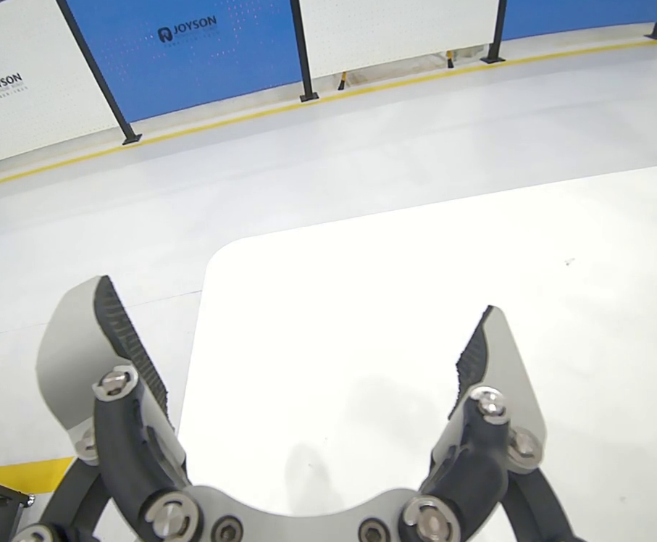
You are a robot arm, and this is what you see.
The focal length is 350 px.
please estimate depth for the spot at (395, 79)
a. 1.72m
b. 2.74m
b
I need to know: is the spot at (314, 364) nearer the camera than the spot at (377, 37) is?
a. Yes
b. No
a
Tell me the distance from the viewpoint to the spot at (618, 502).
a. 0.42m
b. 0.84m
c. 1.68m
d. 0.21m
d
What distance separates the spot at (377, 351) from the camera?
a. 0.31m
b. 0.81m
c. 0.50m
d. 1.30m
a
Could you estimate how far the spot at (631, 118) is from the camera?
a. 1.21m
b. 1.98m
c. 0.74m
b
What's the distance to the spot at (432, 62) from the camera position?
a. 1.08m
b. 1.73m
c. 2.77m
c
